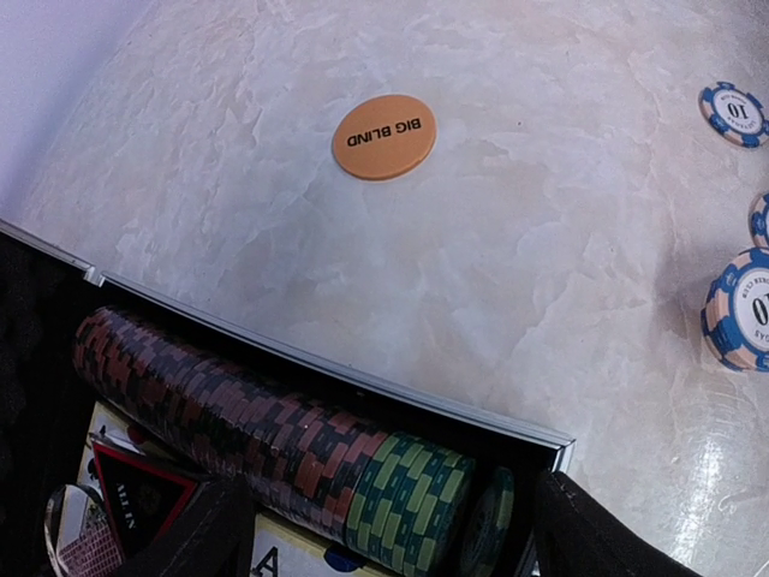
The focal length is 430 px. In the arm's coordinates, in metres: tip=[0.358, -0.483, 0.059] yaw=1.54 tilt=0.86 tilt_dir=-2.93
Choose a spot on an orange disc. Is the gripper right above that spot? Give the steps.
Orange disc: pixel (386, 137)
Spot straight below the gripper: (395, 497)
Gap right in the image ~ -0.009 m
Gap up in the image ~ 0.145 m
Image right, in the arm's axes = (cos(yaw), sin(yaw)) = (cos(1.54), sin(1.54)) = (0.031, 1.000)
Image up, in the arm's axes = (-sin(yaw), cos(yaw)) = (-1.000, 0.031)
Move = gap right * image right + gap up * image up = -0.009 * (0.031, 1.000) + 0.145 * (-1.000, 0.031) = (-0.145, -0.005) m
Goal = tip + move = (0.358, -0.483) + (-0.145, -0.005) = (0.213, -0.488) m
Distance to move = sqrt((-0.145)**2 + (-0.005)**2) = 0.145 m
Lined up (within 0.02 m)? 0.145 >= 0.02, so no
